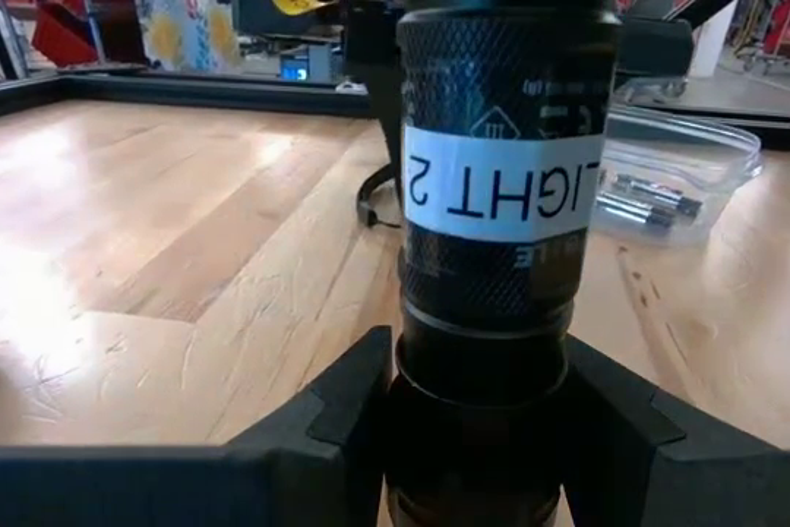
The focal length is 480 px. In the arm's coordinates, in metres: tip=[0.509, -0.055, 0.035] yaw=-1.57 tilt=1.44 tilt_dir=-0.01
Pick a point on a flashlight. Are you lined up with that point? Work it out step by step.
Flashlight: pixel (505, 191)
Where the gripper would land if lowered straight down: (447, 478)
Error right in the picture ~ -0.002 m
Error up in the picture ~ -0.029 m (as if seen from straight overhead; perspective puts the point's pixel above the landing spot)
Picture right, in the arm's axes = (cos(yaw), sin(yaw)) = (cos(-1.57), sin(-1.57)) = (0.001, -1.000)
Picture up, in the arm's axes = (-sin(yaw), cos(yaw)) = (1.000, 0.001)
Move = error right * picture right + error up * picture up = -0.002 * (0.001, -1.000) + (-0.029) * (1.000, 0.001) = (-0.029, 0.002) m
New position = tip + move = (0.509, -0.055) + (-0.029, 0.002) = (0.480, -0.053) m
Distance to move = sqrt((-0.029)**2 + 0.002**2) = 0.029 m
Lined up (within 0.02 m)? 0.029 >= 0.02, so no
